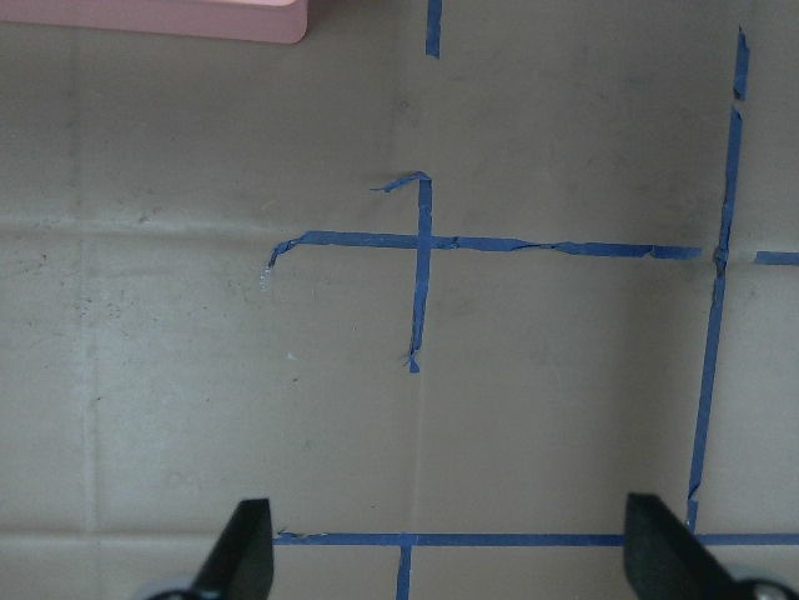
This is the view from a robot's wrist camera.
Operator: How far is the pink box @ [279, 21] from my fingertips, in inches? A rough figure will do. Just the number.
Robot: 12
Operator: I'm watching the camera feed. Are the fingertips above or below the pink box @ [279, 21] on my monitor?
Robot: below
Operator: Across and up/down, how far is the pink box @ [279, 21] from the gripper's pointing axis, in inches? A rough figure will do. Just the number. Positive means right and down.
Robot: -3, -8
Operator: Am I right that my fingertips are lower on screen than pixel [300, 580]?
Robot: no
